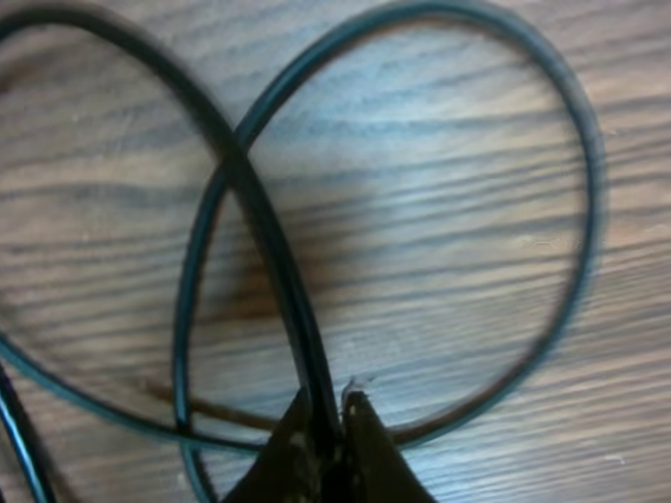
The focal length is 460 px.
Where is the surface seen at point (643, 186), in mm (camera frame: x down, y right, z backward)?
(-19, 90, -131)

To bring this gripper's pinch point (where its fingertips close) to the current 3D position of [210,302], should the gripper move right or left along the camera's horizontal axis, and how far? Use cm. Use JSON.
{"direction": "left", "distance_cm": 3.5}

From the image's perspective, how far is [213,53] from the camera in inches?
4.75

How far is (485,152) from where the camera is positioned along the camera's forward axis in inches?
5.02

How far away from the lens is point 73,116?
0.394 ft

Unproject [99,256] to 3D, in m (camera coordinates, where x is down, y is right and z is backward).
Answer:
(0.001, -0.065, -0.124)

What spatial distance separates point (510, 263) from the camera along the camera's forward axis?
13.1cm

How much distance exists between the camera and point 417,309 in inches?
5.16

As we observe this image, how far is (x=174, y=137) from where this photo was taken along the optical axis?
122 mm

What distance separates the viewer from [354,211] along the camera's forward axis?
0.417ft

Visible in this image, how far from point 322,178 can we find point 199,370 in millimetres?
65

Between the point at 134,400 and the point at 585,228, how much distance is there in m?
0.139

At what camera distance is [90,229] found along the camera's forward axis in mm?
123

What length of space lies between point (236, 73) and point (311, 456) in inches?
3.81

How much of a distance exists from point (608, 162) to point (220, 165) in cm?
11.0

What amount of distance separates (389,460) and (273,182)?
8.2 cm

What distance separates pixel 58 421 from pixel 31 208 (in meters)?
0.060

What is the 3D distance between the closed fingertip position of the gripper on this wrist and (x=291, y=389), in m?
0.038

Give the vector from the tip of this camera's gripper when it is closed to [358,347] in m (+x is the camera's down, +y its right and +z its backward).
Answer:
(-0.006, 0.007, -0.036)

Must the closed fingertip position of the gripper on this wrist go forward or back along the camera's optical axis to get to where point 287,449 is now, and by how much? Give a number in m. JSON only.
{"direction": "back", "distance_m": 0.028}

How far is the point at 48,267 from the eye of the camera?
12.4 centimetres

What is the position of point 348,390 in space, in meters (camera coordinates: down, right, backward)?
(0.041, 0.004, -0.132)
